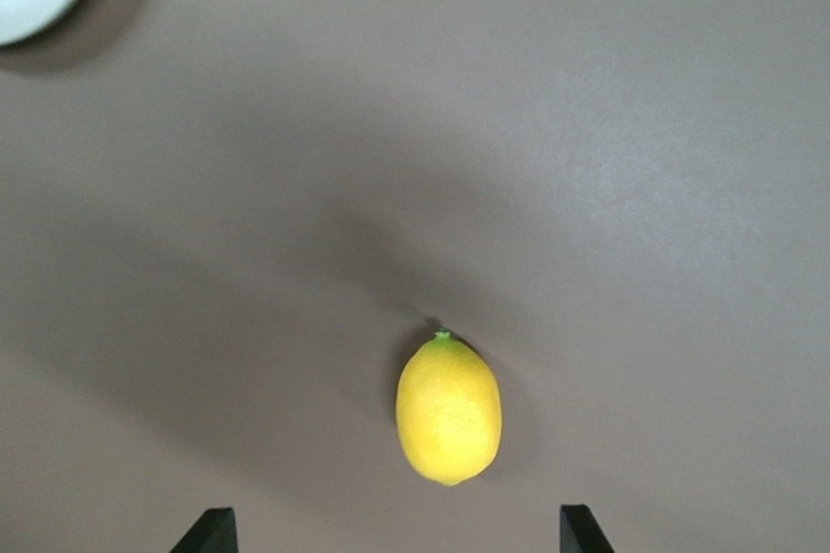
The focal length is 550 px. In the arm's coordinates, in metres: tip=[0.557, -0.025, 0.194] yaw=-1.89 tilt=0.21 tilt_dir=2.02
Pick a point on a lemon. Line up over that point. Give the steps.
Lemon: pixel (447, 404)
Where the gripper would land: (454, 348)
Error right in the image ~ -0.001 m
Error up in the image ~ -0.025 m
Image right, in the arm's axes = (cos(yaw), sin(yaw)) = (cos(-1.89), sin(-1.89)) = (-0.314, -0.949)
Image up, in the arm's axes = (-sin(yaw), cos(yaw)) = (0.949, -0.314)
Move = error right * image right + error up * image up = -0.001 * (-0.314, -0.949) + (-0.025) * (0.949, -0.314) = (-0.023, 0.009) m
Goal = tip + move = (0.557, -0.025) + (-0.023, 0.009) = (0.534, -0.016) m
Length of the move = sqrt((-0.023)**2 + 0.009**2) = 0.025 m
Lined up before moving (within 0.02 m)? 0.025 >= 0.02, so no
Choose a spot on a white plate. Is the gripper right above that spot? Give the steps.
White plate: pixel (20, 0)
Where the gripper would land: (454, 348)
Error right in the image ~ -0.261 m
Error up in the image ~ 0.199 m
Image right, in the arm's axes = (cos(yaw), sin(yaw)) = (cos(-1.89), sin(-1.89)) = (-0.314, -0.949)
Image up, in the arm's axes = (-sin(yaw), cos(yaw)) = (0.949, -0.314)
Move = error right * image right + error up * image up = -0.261 * (-0.314, -0.949) + 0.199 * (0.949, -0.314) = (0.271, 0.185) m
Goal = tip + move = (0.557, -0.025) + (0.271, 0.185) = (0.828, 0.160) m
Length of the move = sqrt(0.271**2 + 0.185**2) = 0.328 m
Lined up (within 0.02 m)? 0.328 >= 0.02, so no
